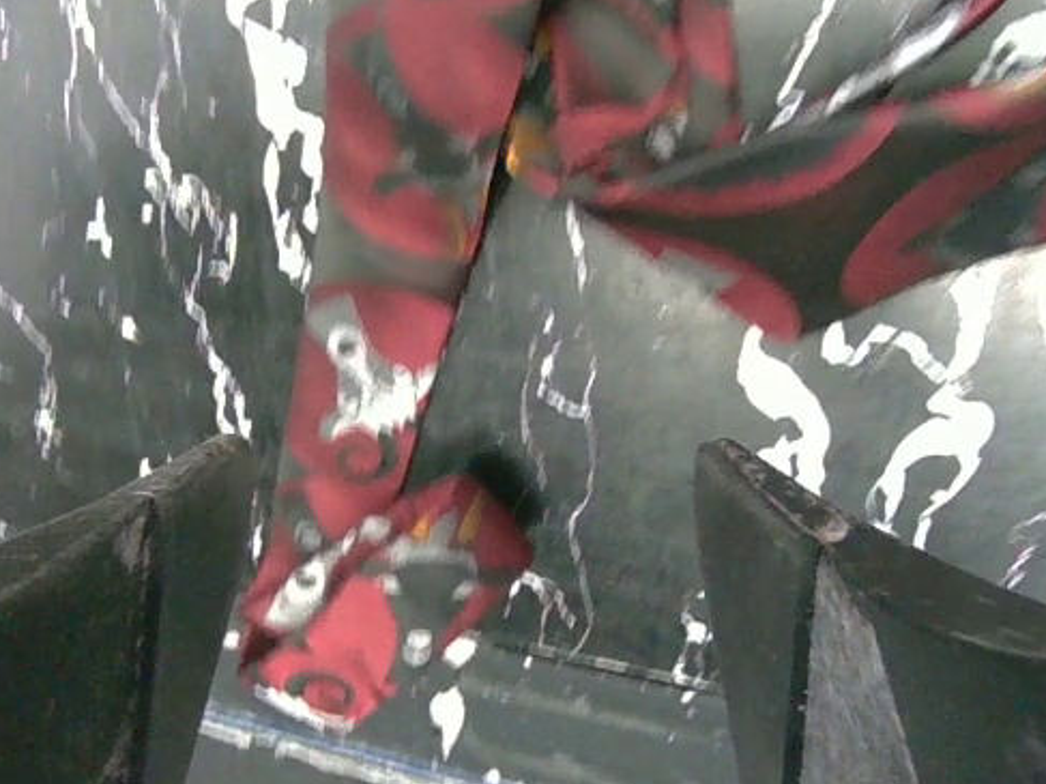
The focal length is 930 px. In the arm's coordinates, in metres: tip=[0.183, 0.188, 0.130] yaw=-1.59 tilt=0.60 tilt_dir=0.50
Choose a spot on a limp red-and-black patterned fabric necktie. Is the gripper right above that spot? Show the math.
Limp red-and-black patterned fabric necktie: at (531, 56)
Going straight down, the gripper lands at: (623, 266)
Gap right in the picture: about -0.021 m
Gap up in the picture: about 0.055 m
Picture right, in the arm's axes = (cos(yaw), sin(yaw)) = (cos(-1.59), sin(-1.59)) = (-0.019, -1.000)
Picture up, in the arm's axes = (-sin(yaw), cos(yaw)) = (1.000, -0.019)
Move = gap right * picture right + gap up * picture up = -0.021 * (-0.019, -1.000) + 0.055 * (1.000, -0.019) = (0.055, 0.020) m
Goal = tip + move = (0.183, 0.188) + (0.055, 0.020) = (0.238, 0.208) m
Length of the move = sqrt(0.055^2 + 0.020^2) = 0.059 m
Lined up (within 0.02 m)? 0.059 >= 0.02, so no
